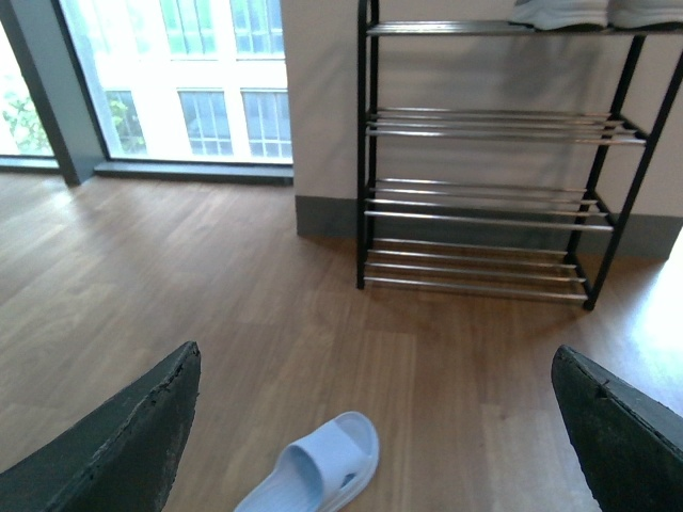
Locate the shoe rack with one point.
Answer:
(480, 197)

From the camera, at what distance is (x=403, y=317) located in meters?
0.881

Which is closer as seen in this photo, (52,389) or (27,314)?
(52,389)

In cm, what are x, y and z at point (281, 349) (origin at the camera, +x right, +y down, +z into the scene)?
(-11.6, 16.9, 81.3)

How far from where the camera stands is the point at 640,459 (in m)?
0.073

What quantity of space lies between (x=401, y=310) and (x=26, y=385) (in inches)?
28.61

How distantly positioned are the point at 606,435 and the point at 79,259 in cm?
129.7

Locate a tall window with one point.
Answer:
(170, 75)

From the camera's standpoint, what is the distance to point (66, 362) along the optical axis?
821 mm

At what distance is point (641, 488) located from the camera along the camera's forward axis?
0.072 m

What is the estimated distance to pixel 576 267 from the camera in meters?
0.983

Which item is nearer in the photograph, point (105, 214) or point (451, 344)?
point (451, 344)

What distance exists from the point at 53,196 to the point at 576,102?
1617 mm

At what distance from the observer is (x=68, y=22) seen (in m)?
1.477

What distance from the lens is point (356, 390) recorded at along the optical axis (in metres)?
0.729

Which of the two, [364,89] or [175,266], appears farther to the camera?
[175,266]

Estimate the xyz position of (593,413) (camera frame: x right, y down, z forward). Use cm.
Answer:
(5.0, 3.0, 8.3)

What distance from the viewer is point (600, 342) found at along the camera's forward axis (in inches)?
31.76

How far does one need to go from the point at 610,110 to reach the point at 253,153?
1.207 metres
